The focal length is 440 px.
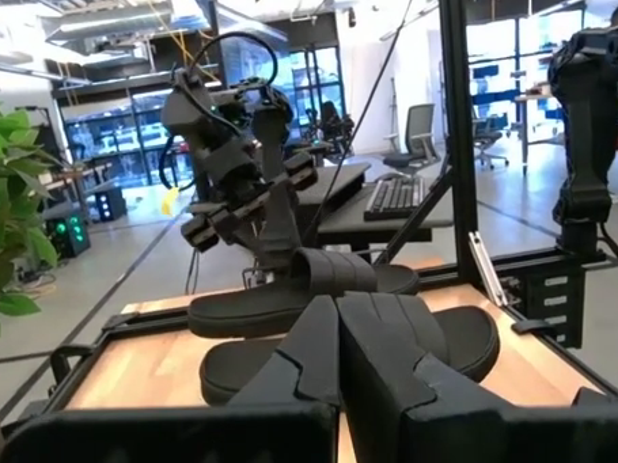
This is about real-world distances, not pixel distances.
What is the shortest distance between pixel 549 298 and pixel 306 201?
2.076ft

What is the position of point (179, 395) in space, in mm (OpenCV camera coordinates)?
(-192, 243, 640)

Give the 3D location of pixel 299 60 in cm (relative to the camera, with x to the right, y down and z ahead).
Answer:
(-11.4, -194.4, 500.9)

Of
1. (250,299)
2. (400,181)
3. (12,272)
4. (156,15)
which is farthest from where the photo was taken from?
(156,15)

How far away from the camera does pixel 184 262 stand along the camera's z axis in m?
3.857

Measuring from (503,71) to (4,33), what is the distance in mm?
5481

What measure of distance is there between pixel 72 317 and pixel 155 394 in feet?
9.221

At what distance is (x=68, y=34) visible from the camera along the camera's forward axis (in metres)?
4.707

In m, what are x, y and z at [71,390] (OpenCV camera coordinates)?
(-0.376, 0.251, 0.674)

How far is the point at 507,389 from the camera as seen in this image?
567mm

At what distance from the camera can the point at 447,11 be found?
759 mm

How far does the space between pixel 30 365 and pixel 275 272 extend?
256.4 cm

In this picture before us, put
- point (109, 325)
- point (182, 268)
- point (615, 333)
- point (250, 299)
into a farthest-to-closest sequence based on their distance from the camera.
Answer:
point (182, 268) → point (615, 333) → point (109, 325) → point (250, 299)

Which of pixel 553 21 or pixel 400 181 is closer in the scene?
pixel 400 181

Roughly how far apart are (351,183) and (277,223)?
954mm

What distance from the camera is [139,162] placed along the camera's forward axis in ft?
17.526

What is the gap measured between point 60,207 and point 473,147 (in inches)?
192.76

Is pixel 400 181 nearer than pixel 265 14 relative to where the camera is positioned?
Yes

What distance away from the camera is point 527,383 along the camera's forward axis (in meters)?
0.574

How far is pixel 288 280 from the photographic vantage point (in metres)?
0.541

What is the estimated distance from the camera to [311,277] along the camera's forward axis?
1.631 ft

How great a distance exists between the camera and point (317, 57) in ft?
16.425

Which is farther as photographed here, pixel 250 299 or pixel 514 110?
pixel 514 110
